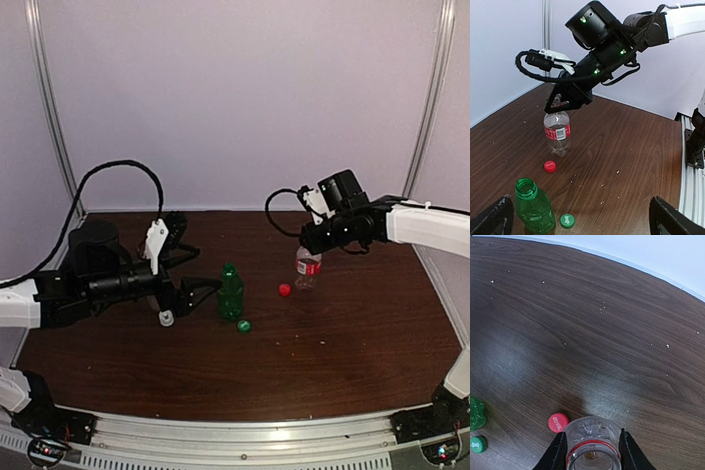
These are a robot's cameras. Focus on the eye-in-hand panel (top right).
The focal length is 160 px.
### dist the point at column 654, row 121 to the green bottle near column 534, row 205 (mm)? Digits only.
563

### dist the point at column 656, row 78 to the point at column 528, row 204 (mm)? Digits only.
669

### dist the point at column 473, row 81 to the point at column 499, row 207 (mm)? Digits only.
583

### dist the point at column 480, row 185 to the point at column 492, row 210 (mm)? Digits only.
360

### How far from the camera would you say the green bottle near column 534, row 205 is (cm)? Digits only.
19.8

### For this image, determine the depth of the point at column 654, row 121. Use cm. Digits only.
63.0

